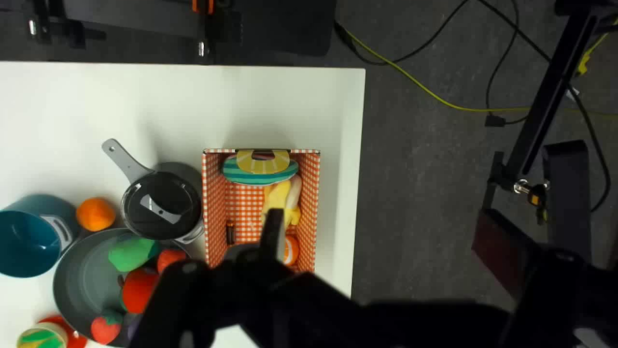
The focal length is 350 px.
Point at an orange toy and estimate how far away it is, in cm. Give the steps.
Location: (95, 214)
Endpoints: (83, 202), (107, 227)
Size in pixels = sqrt((107 - 83)^2 + (227 - 202)^2) = 35 px
Actual size ≈ 5.5 cm
Distance from the camera = focal length * actual size / size in pixels = 350 * 5.5 / 35 = 55.0 cm
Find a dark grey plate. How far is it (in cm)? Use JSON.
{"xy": [87, 288], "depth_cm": 65.1}
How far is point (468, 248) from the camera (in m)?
1.797
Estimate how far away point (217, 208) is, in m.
0.600
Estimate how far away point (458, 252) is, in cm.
179.3
